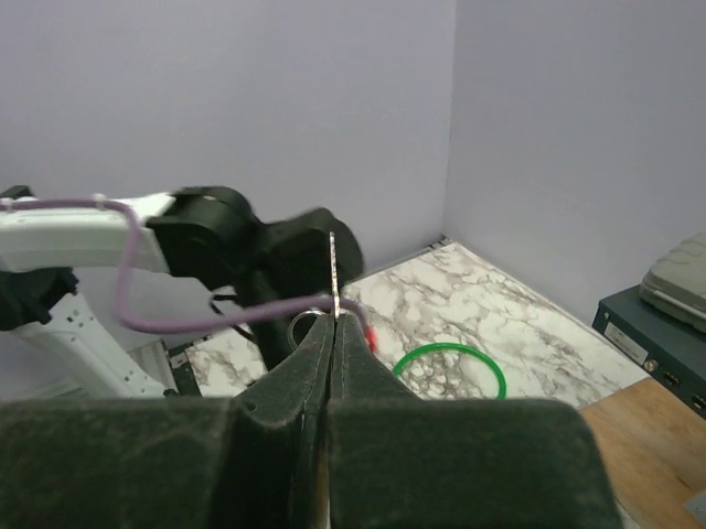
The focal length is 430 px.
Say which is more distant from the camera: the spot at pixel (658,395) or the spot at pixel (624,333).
spot at pixel (658,395)

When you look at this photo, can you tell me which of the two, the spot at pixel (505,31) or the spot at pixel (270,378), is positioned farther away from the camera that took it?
spot at pixel (505,31)

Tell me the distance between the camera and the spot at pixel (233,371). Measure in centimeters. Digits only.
81.6

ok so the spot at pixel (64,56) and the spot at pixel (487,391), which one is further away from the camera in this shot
spot at pixel (487,391)

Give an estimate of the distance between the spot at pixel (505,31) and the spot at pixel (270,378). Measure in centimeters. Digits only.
90.2

